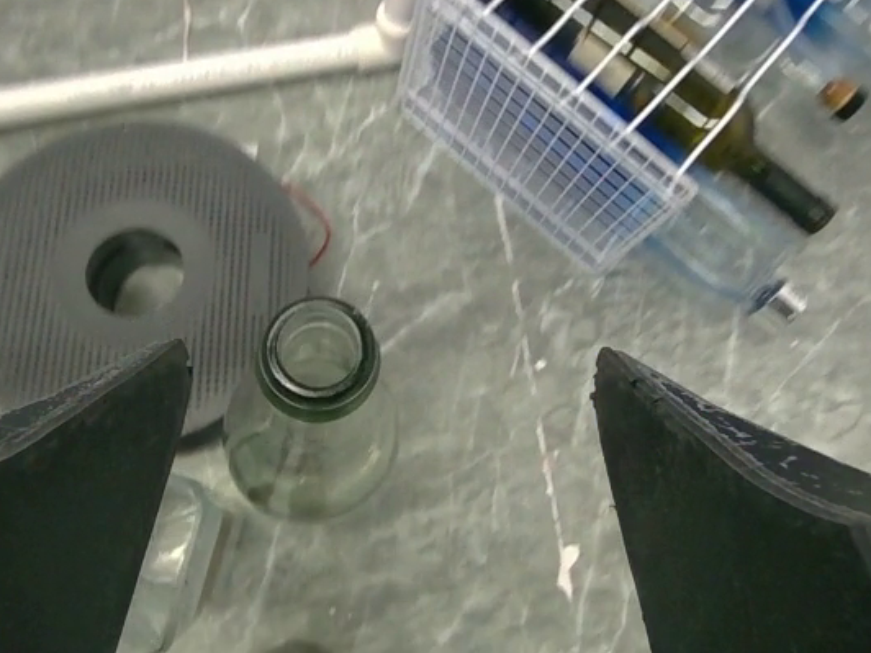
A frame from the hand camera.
Q1. To decrease the gap between the dark wine bottle @ x=649, y=61 and the grey perforated disc @ x=143, y=190 by moving only the dark wine bottle @ x=649, y=61, do I sweep it right or left in the image?
A1. left

Q2. After an up-down flip of the picture, where would the grey perforated disc @ x=143, y=190 sit relative to the dark wine bottle @ x=649, y=61: left or right?
A2. left

Q3. If you crop this photo a little at a time from the bottom edge, which of the dark wine bottle @ x=649, y=61 or the grey perforated disc @ x=143, y=190 gets cut off first?
A3. the grey perforated disc

